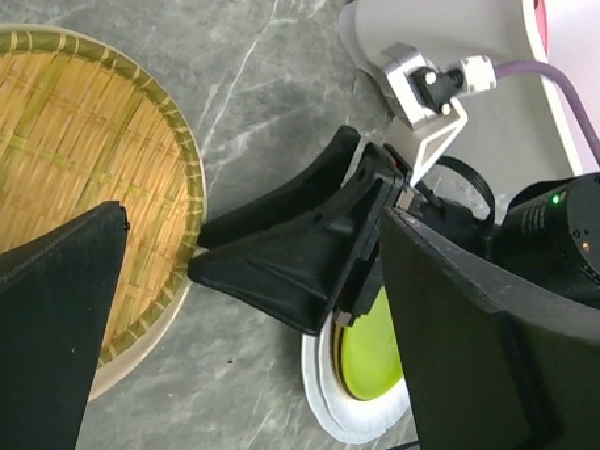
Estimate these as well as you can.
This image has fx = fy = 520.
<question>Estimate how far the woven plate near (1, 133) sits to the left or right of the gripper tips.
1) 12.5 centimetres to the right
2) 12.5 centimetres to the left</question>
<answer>2</answer>
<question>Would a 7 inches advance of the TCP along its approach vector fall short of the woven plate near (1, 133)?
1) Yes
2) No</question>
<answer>2</answer>
